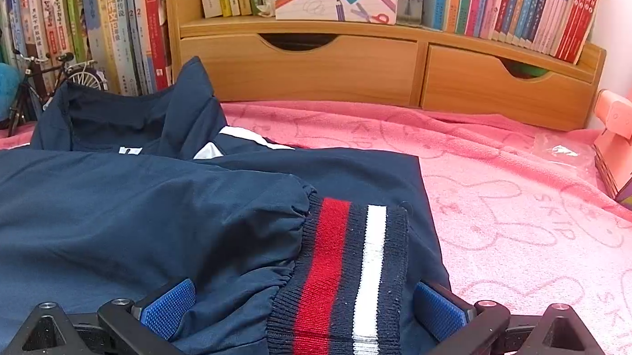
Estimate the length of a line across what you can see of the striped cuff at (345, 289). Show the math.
Actual size ≈ 4.4 cm
Edge pixels: (286, 283), (403, 295)
Apparent size = √((403 − 286)² + (295 − 283)²) = 118 px
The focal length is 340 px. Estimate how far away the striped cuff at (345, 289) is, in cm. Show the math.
Distance = focal length × actual size / apparent size = 340 × 4.4 / 118 = 12.7 cm
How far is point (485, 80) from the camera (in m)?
0.296
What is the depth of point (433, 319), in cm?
10.8
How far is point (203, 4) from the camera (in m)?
0.326
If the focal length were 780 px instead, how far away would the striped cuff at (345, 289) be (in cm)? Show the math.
Distance = focal length × actual size / apparent size = 780 × 4.4 / 118 = 29.1 cm
